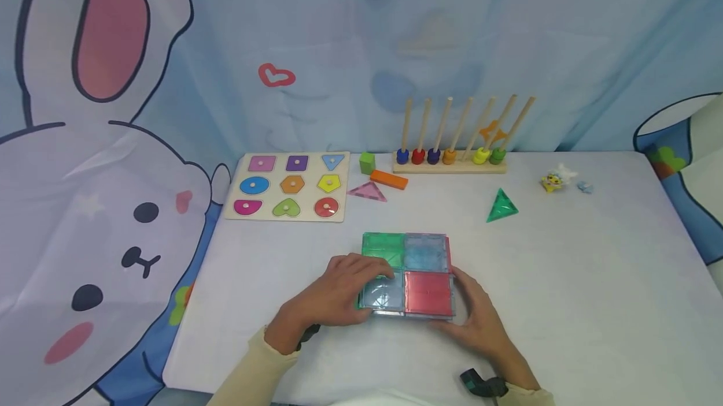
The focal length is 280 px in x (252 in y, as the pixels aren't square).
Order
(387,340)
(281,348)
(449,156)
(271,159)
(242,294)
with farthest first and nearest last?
(271,159)
(449,156)
(242,294)
(387,340)
(281,348)

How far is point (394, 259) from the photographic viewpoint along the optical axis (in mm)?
509

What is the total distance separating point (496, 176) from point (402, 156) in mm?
225

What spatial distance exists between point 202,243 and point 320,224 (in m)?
0.27

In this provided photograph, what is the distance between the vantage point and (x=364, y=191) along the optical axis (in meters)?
0.68

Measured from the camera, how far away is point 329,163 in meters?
0.72

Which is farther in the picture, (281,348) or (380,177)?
(380,177)

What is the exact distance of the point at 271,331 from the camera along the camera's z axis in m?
0.39

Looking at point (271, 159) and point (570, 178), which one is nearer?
point (570, 178)

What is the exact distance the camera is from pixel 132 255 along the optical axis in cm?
44.3

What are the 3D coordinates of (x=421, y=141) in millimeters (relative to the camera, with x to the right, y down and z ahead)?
(133, -152, 621)

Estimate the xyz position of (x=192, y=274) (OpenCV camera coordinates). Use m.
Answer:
(-0.365, 0.172, 0.585)

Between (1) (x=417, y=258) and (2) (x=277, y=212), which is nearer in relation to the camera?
(1) (x=417, y=258)

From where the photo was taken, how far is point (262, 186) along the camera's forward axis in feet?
2.31

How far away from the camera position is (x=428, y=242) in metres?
0.52

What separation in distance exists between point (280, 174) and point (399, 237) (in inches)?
14.81

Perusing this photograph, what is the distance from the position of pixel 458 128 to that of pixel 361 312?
1.454 ft

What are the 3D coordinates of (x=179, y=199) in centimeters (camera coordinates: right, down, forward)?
(-35.1, -0.8, 52.1)

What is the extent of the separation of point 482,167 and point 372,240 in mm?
343

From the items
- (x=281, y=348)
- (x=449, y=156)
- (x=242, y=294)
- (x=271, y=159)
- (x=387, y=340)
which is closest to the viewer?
(x=281, y=348)

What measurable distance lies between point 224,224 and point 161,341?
0.28m

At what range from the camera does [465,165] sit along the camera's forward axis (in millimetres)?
670

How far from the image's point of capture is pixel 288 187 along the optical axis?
0.70 meters
